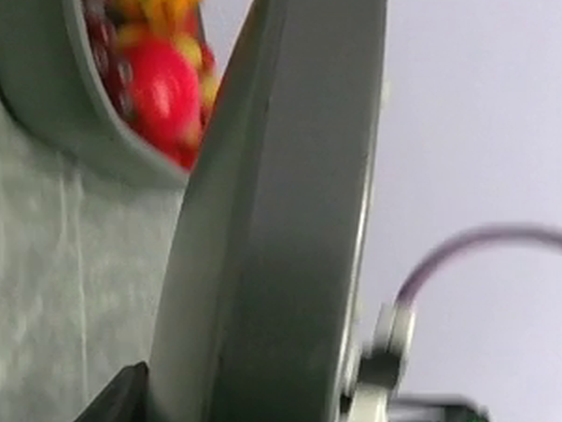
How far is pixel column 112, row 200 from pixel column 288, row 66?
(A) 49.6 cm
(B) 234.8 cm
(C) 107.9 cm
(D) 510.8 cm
(A)
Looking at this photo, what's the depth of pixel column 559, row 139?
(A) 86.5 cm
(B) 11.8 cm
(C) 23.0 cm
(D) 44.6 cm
(A)
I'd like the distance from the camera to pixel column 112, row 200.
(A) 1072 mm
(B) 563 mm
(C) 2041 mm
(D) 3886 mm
(B)
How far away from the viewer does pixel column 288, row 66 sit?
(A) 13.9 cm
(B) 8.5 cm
(B)
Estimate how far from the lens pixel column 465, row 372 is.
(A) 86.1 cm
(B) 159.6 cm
(A)
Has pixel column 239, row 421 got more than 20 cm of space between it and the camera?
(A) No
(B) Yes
(A)
